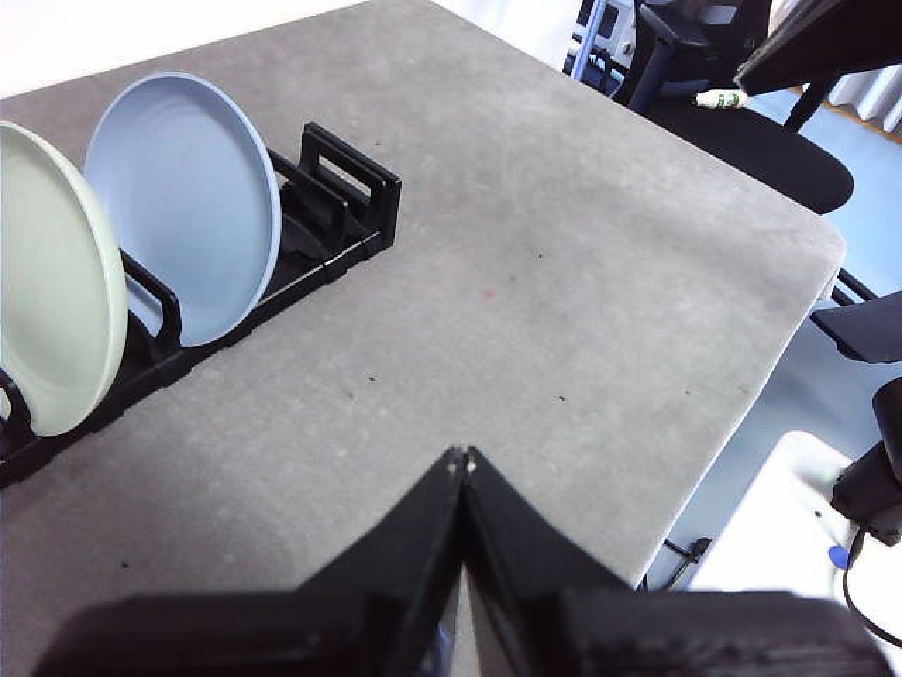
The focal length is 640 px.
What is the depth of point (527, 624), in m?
0.07
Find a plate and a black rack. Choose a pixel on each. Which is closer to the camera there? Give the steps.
Plate: pixel (179, 172), depth ≈ 49.5 cm
Black rack: pixel (340, 217), depth ≈ 57.0 cm
Compare the depths: 49.5 < 57.0
Closer to the camera: plate
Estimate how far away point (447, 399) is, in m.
0.53
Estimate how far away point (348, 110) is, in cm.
79.8
